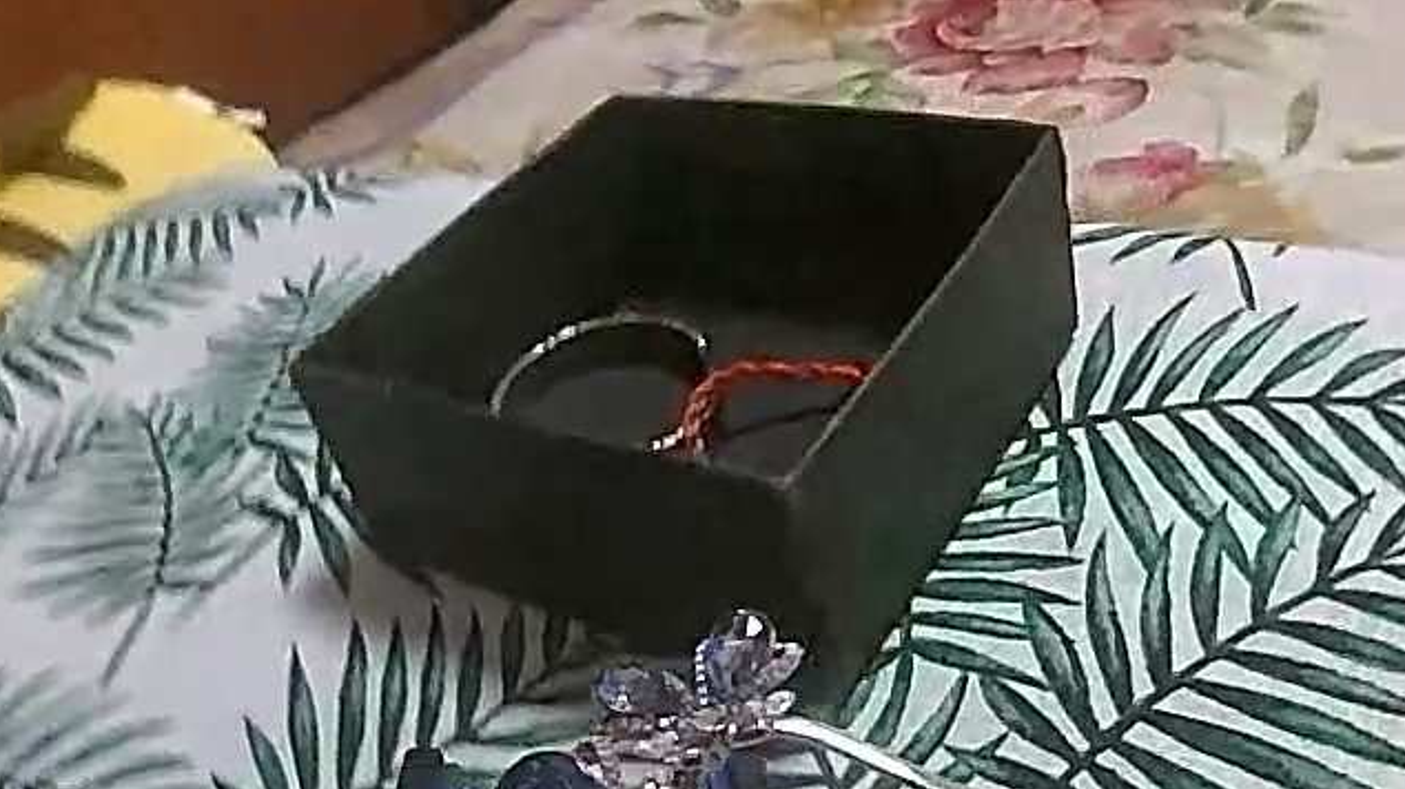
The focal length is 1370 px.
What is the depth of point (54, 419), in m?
0.425
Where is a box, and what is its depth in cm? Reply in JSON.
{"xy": [805, 233], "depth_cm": 34.0}
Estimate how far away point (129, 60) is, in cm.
113.0
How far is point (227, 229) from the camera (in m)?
0.502
